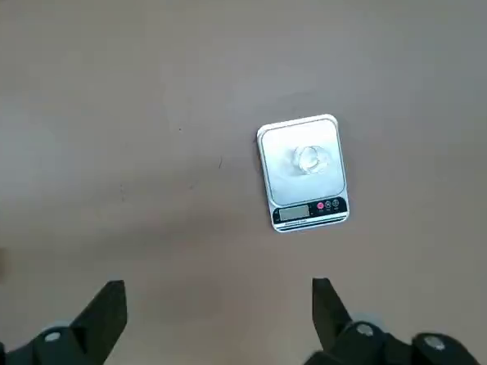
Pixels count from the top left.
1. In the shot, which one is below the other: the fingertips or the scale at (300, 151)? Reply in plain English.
The fingertips appear below the scale at (300, 151) in the shot.
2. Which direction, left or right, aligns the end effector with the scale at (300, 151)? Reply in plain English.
From what I can see, right.
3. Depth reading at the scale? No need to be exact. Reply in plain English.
Maybe 22 inches.
